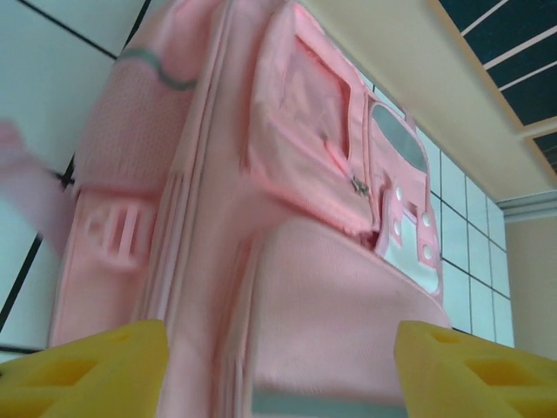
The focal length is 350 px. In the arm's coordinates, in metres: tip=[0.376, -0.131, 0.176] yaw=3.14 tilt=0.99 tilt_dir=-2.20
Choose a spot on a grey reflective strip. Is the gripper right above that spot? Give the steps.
Grey reflective strip: pixel (395, 132)
Going straight down, the gripper lands at: (181, 328)
Offset right in the image ≈ 0.207 m
Offset up in the image ≈ 0.167 m
Image right, in the arm's axes = (cos(yaw), sin(yaw)) = (cos(3.14), sin(3.14)) = (-1.000, 0.002)
Image up, in the arm's axes = (-sin(yaw), cos(yaw)) = (-0.002, -1.000)
Move = offset right · image right + offset up · image up = 0.207 · (-1.000, 0.002) + 0.167 · (-0.002, -1.000) = (-0.207, -0.167) m
Goal = tip + move = (0.376, -0.131) + (-0.207, -0.167) = (0.169, -0.298) m
Distance to move = √((-0.207)² + (-0.167)²) = 0.266 m
Lined up (within 0.02 m)? 0.266 ≥ 0.02, so no
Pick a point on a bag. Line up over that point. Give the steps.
Bag: pixel (254, 213)
Going straight down, the gripper lands at: (181, 328)
Offset right in the image ≈ 0.042 m
Offset up in the image ≈ 0.058 m
Image right, in the arm's axes = (cos(yaw), sin(yaw)) = (cos(3.14), sin(3.14)) = (-1.000, 0.002)
Image up, in the arm's axes = (-sin(yaw), cos(yaw)) = (-0.002, -1.000)
Move = offset right · image right + offset up · image up = 0.042 · (-1.000, 0.002) + 0.058 · (-0.002, -1.000) = (-0.042, -0.058) m
Goal = tip + move = (0.376, -0.131) + (-0.042, -0.058) = (0.334, -0.189) m
Distance to move = √((-0.042)² + (-0.058)²) = 0.072 m
Lined up before the move (within 0.02 m)? 0.072 ≥ 0.02, so no
